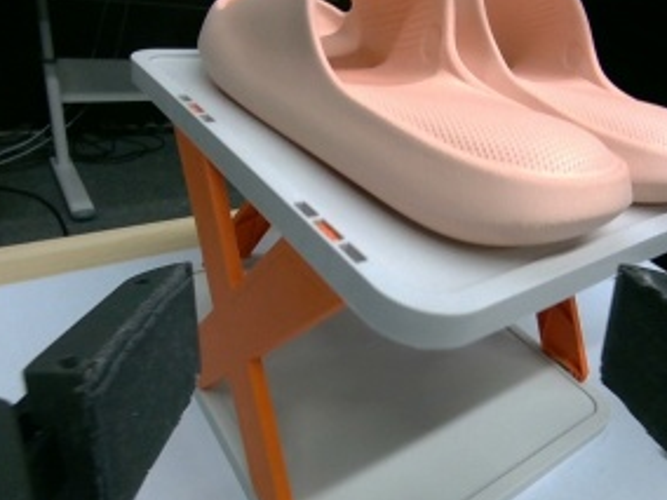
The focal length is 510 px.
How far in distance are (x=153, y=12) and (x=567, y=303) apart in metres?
1.977

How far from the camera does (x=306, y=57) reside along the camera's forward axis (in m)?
0.197

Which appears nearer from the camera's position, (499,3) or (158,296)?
(158,296)

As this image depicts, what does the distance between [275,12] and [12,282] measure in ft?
1.019

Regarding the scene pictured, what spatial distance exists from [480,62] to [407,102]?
9.2 centimetres

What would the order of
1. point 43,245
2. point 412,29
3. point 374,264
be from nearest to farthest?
point 374,264 → point 412,29 → point 43,245

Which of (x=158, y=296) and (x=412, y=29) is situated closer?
(x=158, y=296)

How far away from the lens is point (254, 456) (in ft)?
0.789

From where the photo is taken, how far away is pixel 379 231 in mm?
164

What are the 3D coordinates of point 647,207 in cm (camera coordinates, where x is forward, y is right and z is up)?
(21.5, 13.6, 1.8)

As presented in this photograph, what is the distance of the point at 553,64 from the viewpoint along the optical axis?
0.303m

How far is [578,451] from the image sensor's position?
0.314m

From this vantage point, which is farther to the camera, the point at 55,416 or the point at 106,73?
the point at 106,73

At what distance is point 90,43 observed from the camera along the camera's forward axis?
186.3 cm

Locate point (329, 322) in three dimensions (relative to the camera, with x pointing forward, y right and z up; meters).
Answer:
(0.372, -0.002, -0.053)

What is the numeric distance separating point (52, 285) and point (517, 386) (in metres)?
0.337

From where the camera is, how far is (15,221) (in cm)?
159.3

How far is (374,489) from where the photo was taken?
0.267m

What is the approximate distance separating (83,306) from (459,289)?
0.303 m

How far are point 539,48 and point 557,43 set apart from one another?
12 millimetres

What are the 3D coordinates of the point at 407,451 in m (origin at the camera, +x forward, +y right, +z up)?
(0.289, 0.043, -0.116)

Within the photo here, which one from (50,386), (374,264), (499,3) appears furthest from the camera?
(499,3)

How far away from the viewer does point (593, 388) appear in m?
0.352
